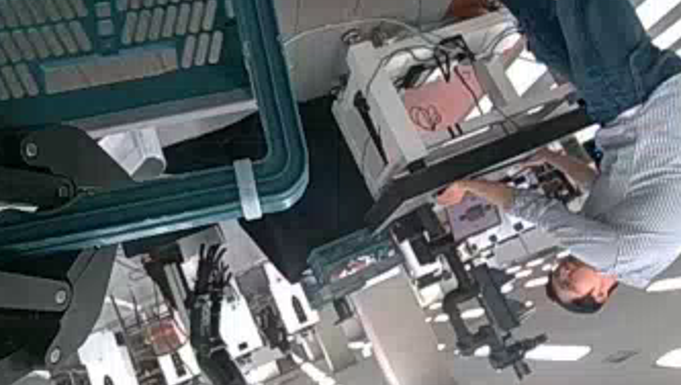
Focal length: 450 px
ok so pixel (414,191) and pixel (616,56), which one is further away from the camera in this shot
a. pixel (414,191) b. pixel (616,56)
a
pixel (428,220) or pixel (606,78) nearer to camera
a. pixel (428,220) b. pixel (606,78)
b
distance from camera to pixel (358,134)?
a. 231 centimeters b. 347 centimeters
a
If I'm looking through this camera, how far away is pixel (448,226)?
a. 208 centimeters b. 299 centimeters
a
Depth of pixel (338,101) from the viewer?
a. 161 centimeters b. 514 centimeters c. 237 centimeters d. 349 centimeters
c
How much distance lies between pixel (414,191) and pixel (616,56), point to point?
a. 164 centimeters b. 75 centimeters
b
